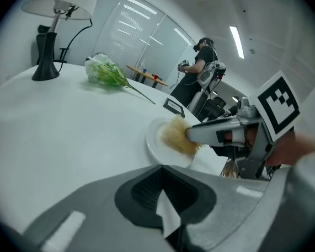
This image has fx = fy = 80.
So how far is pixel (181, 85) from the plate at (156, 143), in inches?
=> ~37 inches
What distance is the plate at (156, 143) from the camera at, in inches?
=> 6 inches from the camera.
Order pixel (169, 171) and pixel (170, 63) by distance to the camera: which is closest?
=> That would be pixel (169, 171).
How far is it from pixel (141, 111) over to pixel (88, 112), in inches?
=> Roughly 5 inches in a straight line.
distance pixel (229, 88) and pixel (170, 63)
Give it in inches.
=> Around 114 inches.
how far apart pixel (169, 171) and pixel (183, 142)
Give it in inches.
=> It's about 3 inches.
Pixel (229, 88) vs pixel (141, 111), which is nearer the lens?
=> Going with pixel (141, 111).
